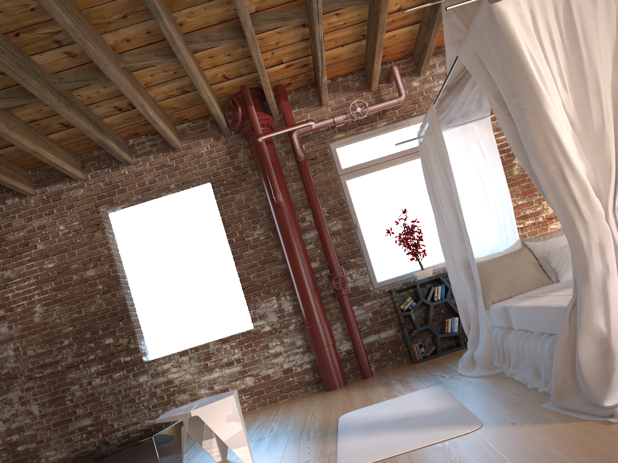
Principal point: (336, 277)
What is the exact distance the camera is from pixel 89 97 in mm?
5037

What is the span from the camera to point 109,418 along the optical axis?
19.6ft

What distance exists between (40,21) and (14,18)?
0.17 metres

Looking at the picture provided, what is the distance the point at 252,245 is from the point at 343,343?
1.52 m

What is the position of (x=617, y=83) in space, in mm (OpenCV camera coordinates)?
(1389, -961, 2634)

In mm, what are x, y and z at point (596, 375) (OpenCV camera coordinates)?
(1223, 461, 2489)

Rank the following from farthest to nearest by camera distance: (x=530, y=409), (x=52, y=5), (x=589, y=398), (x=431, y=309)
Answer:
(x=431, y=309) → (x=52, y=5) → (x=530, y=409) → (x=589, y=398)

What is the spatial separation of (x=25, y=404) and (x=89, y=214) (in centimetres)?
224

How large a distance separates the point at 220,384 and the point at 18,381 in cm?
227

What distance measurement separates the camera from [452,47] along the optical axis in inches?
152

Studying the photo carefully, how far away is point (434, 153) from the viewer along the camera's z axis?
14.3 feet

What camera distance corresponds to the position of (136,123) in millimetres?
5794

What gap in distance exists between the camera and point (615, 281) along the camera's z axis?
248 centimetres

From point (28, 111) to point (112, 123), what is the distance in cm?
85

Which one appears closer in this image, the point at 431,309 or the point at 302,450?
the point at 302,450

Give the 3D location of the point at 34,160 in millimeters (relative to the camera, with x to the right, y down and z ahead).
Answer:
(-3341, -1297, 5903)

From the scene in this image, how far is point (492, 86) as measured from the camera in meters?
2.98

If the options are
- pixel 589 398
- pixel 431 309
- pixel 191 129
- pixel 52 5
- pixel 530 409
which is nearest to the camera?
pixel 589 398

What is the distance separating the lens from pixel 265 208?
6077mm

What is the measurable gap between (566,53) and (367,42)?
10.7 ft

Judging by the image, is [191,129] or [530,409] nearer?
[530,409]

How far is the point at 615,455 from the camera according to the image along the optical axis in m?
2.03

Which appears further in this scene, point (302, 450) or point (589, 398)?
point (302, 450)
